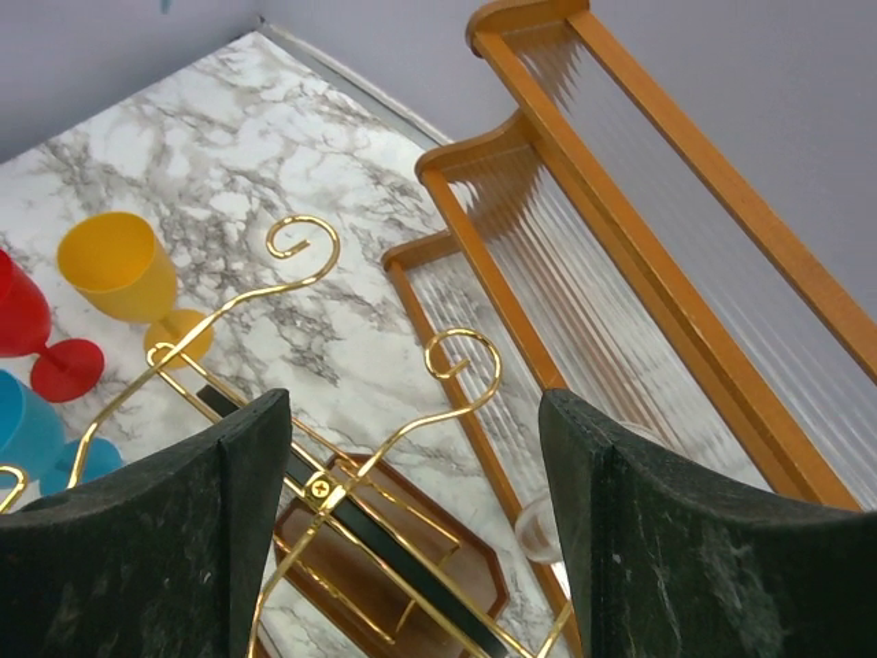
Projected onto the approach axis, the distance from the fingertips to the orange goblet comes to 27.9 cm.
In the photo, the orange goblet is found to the left of the gripper.
